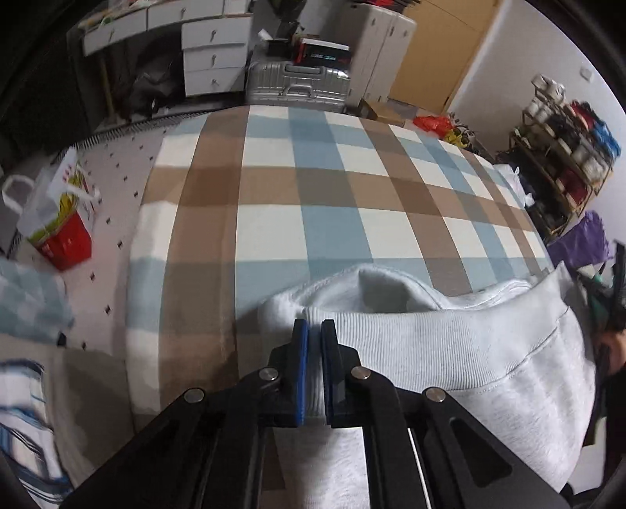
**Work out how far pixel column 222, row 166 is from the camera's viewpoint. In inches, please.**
Estimated at 8.8 inches.

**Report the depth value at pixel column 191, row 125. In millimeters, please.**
It's about 247 millimeters away.

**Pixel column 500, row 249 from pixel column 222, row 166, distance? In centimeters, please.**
Roughly 37.8 centimeters in a straight line.

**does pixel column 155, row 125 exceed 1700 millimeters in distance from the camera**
no

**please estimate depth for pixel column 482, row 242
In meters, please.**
About 0.265 meters.

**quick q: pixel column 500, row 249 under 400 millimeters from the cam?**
yes

